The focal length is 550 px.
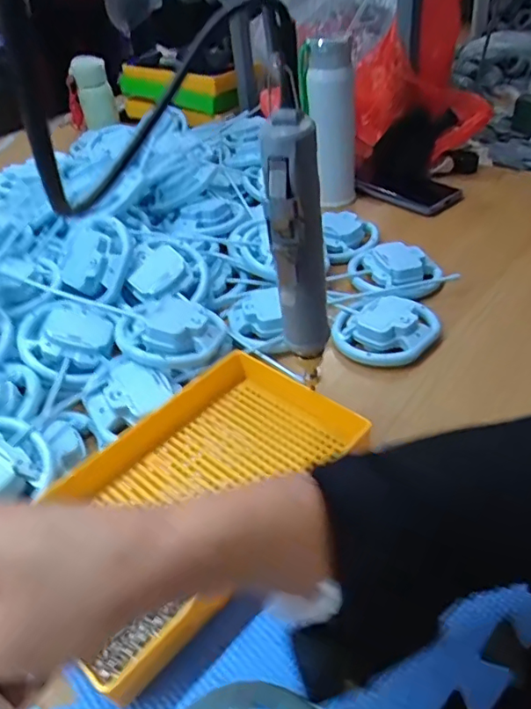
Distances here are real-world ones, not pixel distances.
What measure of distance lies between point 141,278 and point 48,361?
0.133 meters

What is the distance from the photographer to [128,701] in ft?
1.040

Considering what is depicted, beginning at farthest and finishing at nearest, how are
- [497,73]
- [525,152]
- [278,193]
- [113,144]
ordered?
[497,73] > [525,152] > [113,144] > [278,193]

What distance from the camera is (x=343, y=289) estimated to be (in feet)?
2.084

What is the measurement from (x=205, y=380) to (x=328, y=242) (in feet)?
1.012

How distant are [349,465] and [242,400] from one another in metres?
0.245

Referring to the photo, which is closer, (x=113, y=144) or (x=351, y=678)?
(x=351, y=678)

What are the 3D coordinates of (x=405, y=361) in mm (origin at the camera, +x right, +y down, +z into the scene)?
(132, 7, 523)

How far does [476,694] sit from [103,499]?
0.923ft

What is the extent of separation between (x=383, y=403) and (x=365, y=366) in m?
0.040

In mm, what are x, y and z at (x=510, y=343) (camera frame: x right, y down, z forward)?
(290, -13, 655)

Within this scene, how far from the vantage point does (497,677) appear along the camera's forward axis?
31.6 cm

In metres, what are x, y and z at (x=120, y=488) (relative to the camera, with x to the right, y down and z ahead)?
(-0.113, 0.104, 0.431)

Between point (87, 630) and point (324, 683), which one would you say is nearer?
point (87, 630)

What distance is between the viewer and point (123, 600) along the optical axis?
0.189m

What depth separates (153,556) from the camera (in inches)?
7.74

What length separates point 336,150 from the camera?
2.646 feet

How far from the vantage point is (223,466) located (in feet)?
1.429

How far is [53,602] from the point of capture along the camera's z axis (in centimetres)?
18.3

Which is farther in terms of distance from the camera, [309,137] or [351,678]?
[309,137]

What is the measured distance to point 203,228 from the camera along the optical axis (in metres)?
0.702

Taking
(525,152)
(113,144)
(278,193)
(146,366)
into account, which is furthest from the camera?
(525,152)

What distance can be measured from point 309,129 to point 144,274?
33.2 centimetres
